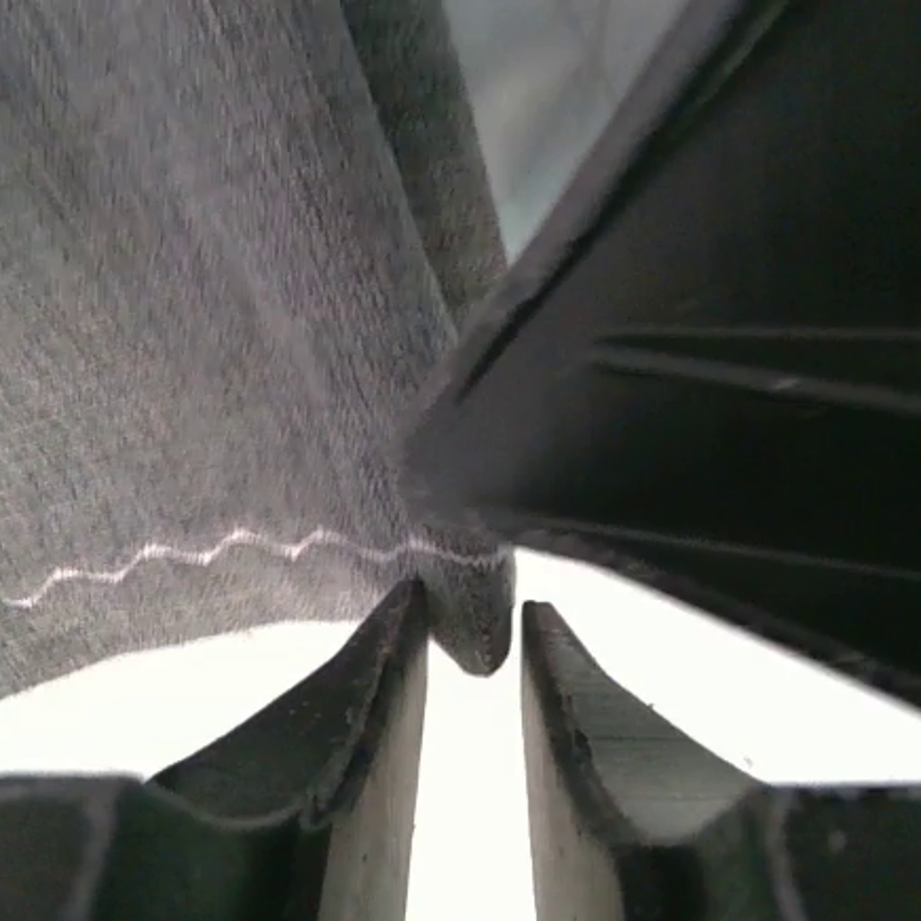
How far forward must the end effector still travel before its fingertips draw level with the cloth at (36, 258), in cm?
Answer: 4.8 cm
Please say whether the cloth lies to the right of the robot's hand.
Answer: No
